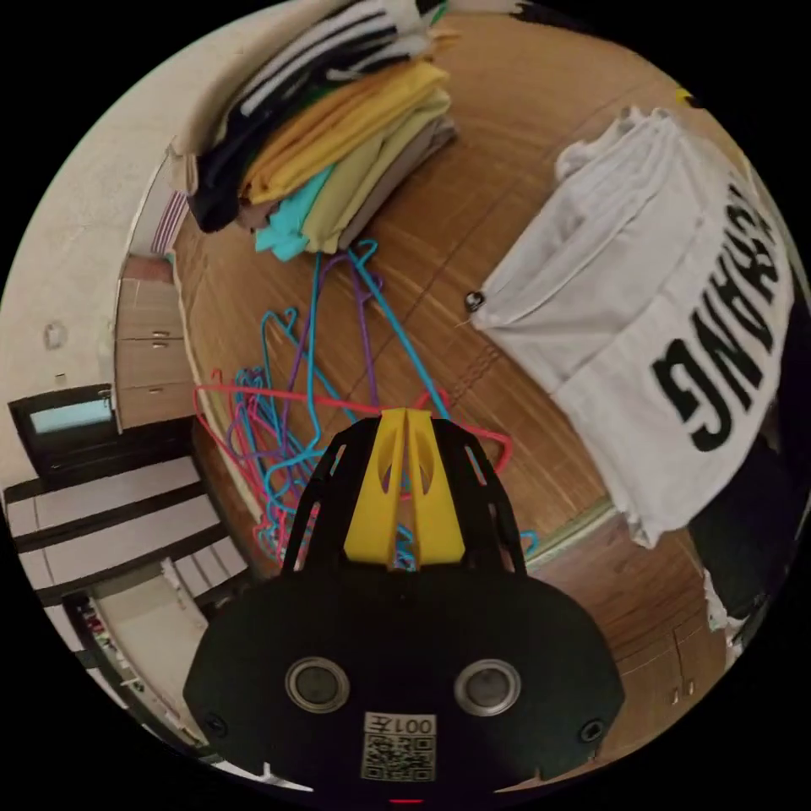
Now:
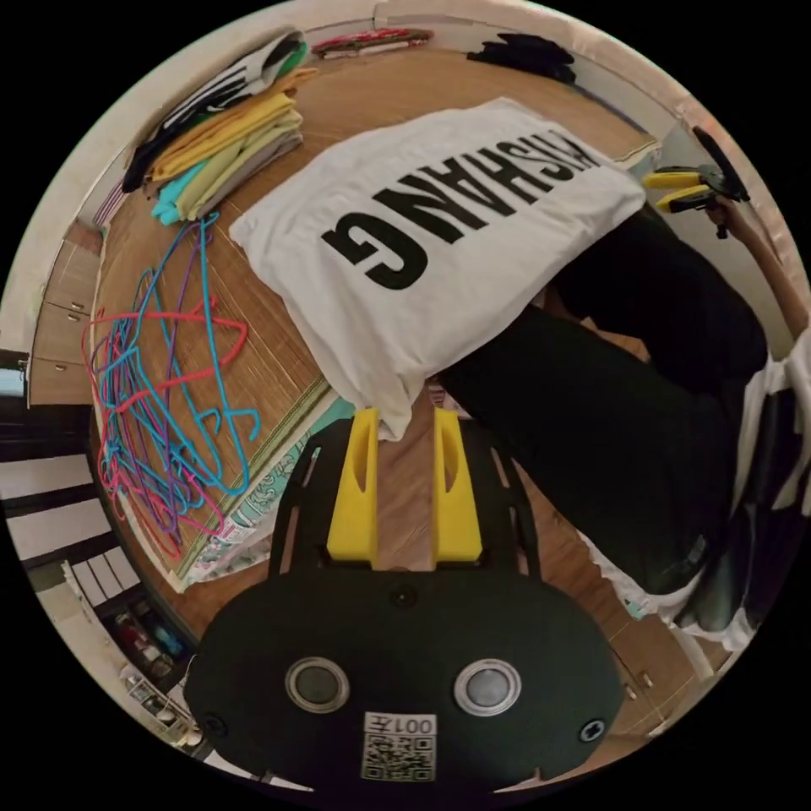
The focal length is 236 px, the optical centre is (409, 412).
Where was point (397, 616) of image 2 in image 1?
on the gripper
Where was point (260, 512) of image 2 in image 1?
hidden
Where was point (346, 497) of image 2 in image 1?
moved
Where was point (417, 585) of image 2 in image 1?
on the gripper
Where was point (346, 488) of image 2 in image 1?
moved
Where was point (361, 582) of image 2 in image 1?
on the gripper
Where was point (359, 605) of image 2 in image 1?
on the gripper
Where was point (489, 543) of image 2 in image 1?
on the gripper
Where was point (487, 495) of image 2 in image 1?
on the gripper
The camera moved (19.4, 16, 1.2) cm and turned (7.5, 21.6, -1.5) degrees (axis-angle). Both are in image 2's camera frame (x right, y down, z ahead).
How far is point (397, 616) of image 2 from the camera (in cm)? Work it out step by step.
Same point in image 1: it moves with the camera, so can't triangulate
Depth ≈ 4.2 cm
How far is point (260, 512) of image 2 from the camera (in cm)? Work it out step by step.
Same point in image 1: hidden, so can't triangulate
Depth ≈ 25.4 cm
